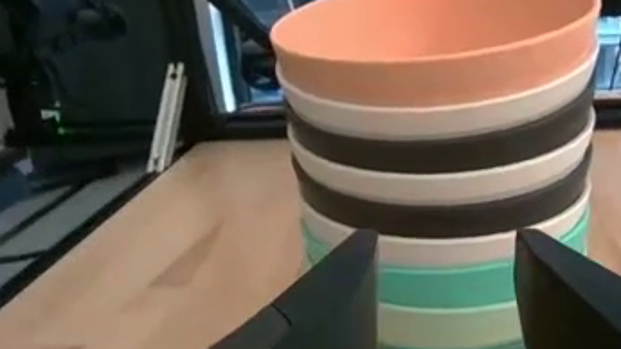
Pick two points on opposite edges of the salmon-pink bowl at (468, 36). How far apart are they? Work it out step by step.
Real size ≈ 12.9 cm
Edge pixels: (277, 57), (595, 25)
Apparent size = √((595 - 277)² + (57 - 25)²) = 320 px
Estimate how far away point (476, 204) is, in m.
0.237
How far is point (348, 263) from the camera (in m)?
0.088
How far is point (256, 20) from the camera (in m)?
0.765
